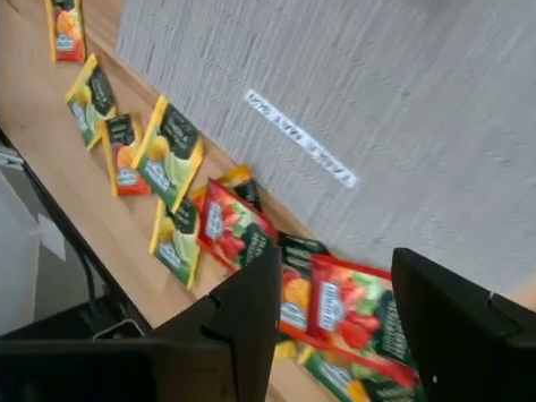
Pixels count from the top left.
Which object is more distant from the gripper's fingertips, the yellow mango packet @ (x=173, y=247) or the printed label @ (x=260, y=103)?
The yellow mango packet.
Which way along the left-right axis of the frame is the hand from the red strawberry packet @ (x=237, y=233)?
Right.
In the image, should the printed label move up or down to reach the red strawberry packet @ (x=237, y=233)?
Down.
Picture the gripper moving 300 millimetres forward the way it points: would its fingertips end up short of the red strawberry packet @ (x=237, y=233)? (yes/no)
No.
